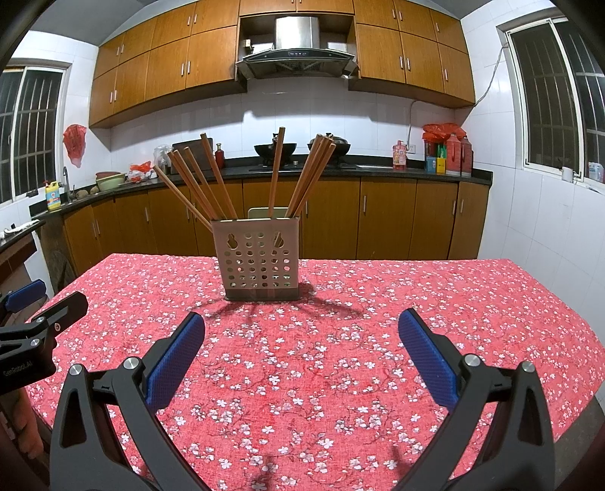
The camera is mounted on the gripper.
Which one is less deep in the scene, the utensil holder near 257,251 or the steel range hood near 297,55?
utensil holder
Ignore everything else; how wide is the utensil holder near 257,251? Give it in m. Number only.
0.127
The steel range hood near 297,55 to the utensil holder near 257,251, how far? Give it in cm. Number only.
160.3
